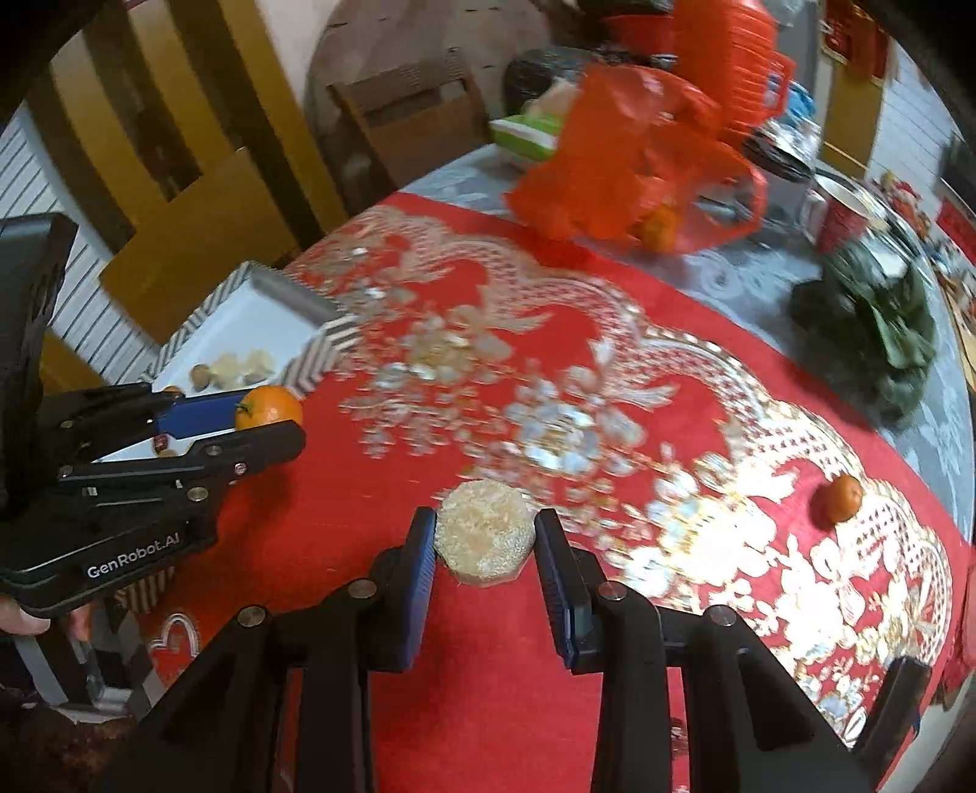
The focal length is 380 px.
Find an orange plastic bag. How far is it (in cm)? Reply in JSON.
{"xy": [632, 163], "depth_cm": 19.7}
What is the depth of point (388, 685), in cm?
16.8
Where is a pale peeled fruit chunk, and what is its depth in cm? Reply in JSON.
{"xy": [486, 532], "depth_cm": 11.2}
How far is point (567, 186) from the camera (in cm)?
26.9
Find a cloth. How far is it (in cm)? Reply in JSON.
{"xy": [503, 342], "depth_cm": 26.9}
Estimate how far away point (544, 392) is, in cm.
24.3
